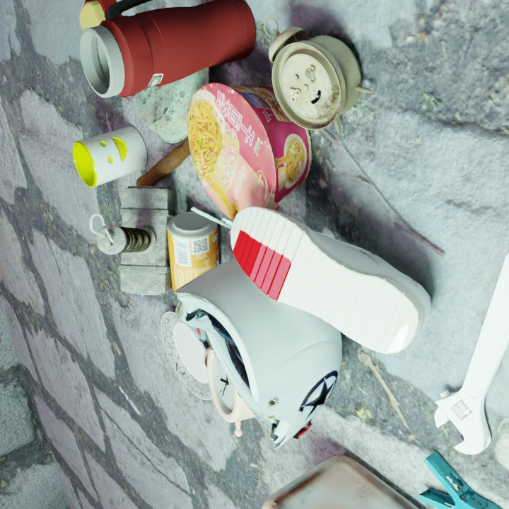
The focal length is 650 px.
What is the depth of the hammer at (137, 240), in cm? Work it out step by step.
Edges: (132, 186), (132, 294)
Physical size parallel to the image plane ≈ 16.0 cm
Apparent size = 294 - 186 = 108 px
Depth = focal length × physical size / apparent size = 650 × 16.0 / 108 = 96.3 cm
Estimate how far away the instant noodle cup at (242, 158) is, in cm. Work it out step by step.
Edges: (234, 86), (233, 217)
Physical size parallel to the image plane ≈ 16.3 cm
Apparent size = √((234 - 233)² + (217 - 86)²) = 131 px
Depth = focal length × physical size / apparent size = 650 × 16.3 / 131 = 80.9 cm
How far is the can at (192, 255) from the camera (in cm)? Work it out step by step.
Edges: (182, 212), (181, 286)
Physical size parallel to the image plane ≈ 11.9 cm
Apparent size = √((182 - 181)² + (286 - 212)²) = 74 px
Depth = focal length × physical size / apparent size = 650 × 11.9 / 74 = 104.5 cm
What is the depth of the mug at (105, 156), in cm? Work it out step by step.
Edges: (75, 167), (145, 144)
Physical size parallel to the image plane ≈ 12.9 cm
Apparent size = √((145 - 75)² + (167 - 144)²) = 74 px
Depth = focal length × physical size / apparent size = 650 × 12.9 / 74 = 113.3 cm
